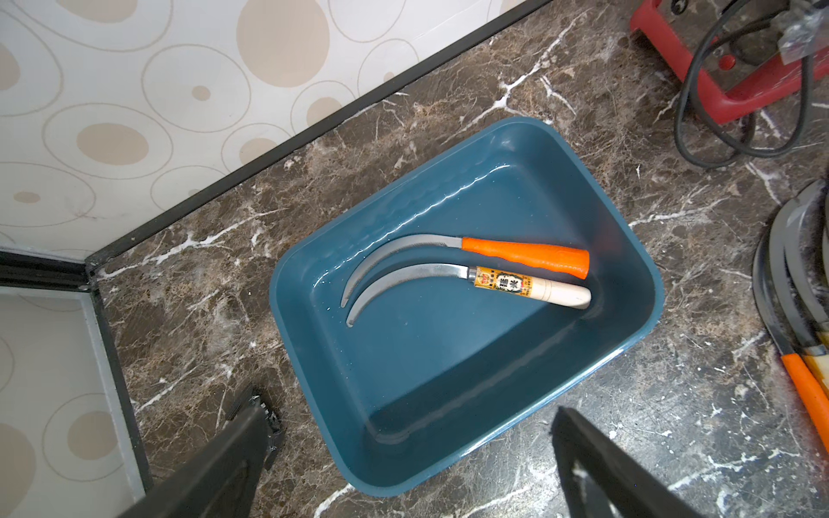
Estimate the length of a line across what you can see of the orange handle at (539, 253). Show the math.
Physical size ≈ 12.8 cm
Endpoints: (476, 238), (588, 266)
Apparent size = √((588 − 476)² + (266 − 238)²) = 115 px
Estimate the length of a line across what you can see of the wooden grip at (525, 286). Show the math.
Physical size ≈ 12.7 cm
Endpoints: (475, 276), (590, 299)
Apparent size = √((590 − 475)² + (299 − 276)²) = 117 px
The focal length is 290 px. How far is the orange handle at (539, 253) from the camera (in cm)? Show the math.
Distance from the camera = focal length × physical size ÷ apparent size = 290 × 12.8 ÷ 115 = 32.3 cm
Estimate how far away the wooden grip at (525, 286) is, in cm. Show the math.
Distance from the camera = focal length × physical size ÷ apparent size = 290 × 12.7 ÷ 117 = 31.5 cm
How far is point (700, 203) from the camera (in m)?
0.355
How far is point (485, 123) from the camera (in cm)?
39.8
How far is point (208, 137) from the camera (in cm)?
37.9
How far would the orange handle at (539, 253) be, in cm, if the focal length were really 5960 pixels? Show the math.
Distance from the camera = focal length × physical size ÷ apparent size = 5960 × 12.8 ÷ 115 = 663.4 cm
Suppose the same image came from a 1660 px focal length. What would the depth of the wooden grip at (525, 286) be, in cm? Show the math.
Distance from the camera = focal length × physical size ÷ apparent size = 1660 × 12.7 ÷ 117 = 180.2 cm
